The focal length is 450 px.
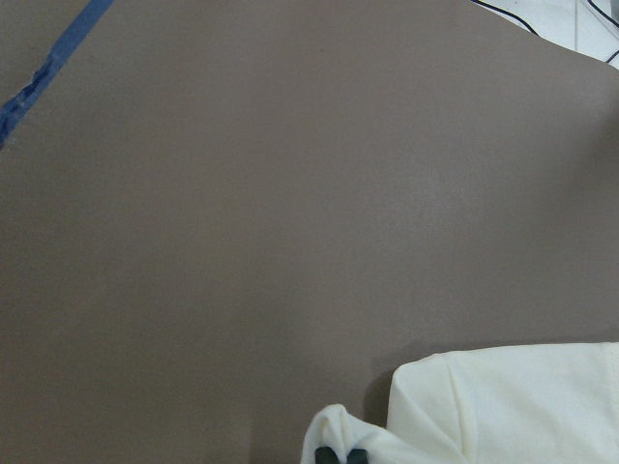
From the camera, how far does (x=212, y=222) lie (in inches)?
8.47

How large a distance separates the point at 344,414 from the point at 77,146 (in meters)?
0.169

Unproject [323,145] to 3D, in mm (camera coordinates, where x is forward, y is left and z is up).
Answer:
(252, -8, 50)

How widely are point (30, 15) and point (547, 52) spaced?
350 millimetres

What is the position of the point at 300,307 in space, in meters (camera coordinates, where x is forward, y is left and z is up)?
(0.211, 0.005, -0.034)

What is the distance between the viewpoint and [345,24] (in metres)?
0.294

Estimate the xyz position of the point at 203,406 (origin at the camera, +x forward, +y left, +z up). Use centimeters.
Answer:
(18.3, 4.3, -7.0)

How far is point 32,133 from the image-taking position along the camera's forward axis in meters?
0.207

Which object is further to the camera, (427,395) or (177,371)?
(427,395)

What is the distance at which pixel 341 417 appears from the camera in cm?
17.0

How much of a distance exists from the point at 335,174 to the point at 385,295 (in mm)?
71

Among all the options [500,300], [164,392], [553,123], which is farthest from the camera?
[553,123]

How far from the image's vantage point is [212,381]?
0.188 meters

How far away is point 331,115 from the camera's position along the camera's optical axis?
26.2 centimetres

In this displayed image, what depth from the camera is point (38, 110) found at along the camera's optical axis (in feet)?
0.694

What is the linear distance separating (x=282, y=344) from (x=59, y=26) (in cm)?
19.9

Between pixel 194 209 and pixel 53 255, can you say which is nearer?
pixel 53 255

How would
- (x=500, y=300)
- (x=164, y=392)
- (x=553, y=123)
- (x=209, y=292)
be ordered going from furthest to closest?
(x=553, y=123)
(x=500, y=300)
(x=209, y=292)
(x=164, y=392)

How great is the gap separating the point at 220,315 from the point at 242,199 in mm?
59

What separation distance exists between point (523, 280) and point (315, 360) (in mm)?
133

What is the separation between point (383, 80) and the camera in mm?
284

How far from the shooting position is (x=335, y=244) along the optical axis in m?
0.230

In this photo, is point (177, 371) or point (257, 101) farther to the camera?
point (257, 101)
